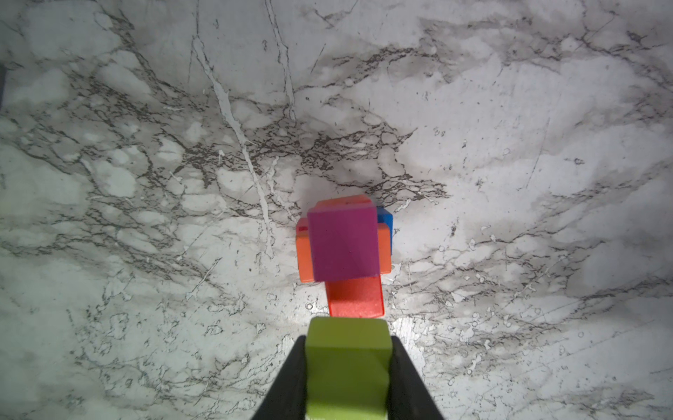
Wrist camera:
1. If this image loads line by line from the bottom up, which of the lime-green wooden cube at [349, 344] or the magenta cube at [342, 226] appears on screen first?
The lime-green wooden cube.
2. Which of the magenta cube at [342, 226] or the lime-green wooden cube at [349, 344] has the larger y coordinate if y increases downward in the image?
The lime-green wooden cube.
